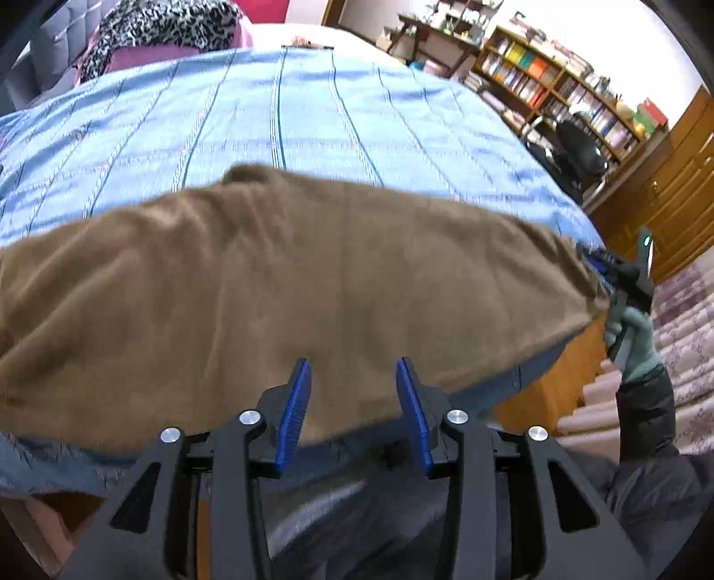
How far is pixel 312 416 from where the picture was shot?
18.0cm

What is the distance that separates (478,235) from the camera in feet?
0.951

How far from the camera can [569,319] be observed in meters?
0.307

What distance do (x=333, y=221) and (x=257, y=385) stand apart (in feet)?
0.508

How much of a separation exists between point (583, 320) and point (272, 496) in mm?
474

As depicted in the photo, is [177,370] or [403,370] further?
[177,370]

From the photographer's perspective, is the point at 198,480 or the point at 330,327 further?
the point at 330,327

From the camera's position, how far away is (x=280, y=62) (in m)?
0.474

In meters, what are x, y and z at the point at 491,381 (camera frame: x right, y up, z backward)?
(0.176, -0.111, -0.309)

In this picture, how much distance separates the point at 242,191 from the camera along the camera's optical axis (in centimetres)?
22.7

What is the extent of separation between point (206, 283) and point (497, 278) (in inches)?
11.55

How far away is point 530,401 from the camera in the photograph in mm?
1020

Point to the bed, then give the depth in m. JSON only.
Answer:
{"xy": [312, 116], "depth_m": 0.407}

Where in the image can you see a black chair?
(580, 147)

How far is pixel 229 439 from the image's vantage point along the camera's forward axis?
0.209 ft

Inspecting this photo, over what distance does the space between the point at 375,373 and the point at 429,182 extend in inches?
12.47

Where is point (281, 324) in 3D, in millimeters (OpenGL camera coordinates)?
(-54, -23, -204)

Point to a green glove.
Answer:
[636,341]

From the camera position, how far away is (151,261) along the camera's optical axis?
181 mm

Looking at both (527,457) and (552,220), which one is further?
(552,220)

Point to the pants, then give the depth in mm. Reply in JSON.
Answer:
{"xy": [285, 285], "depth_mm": 215}
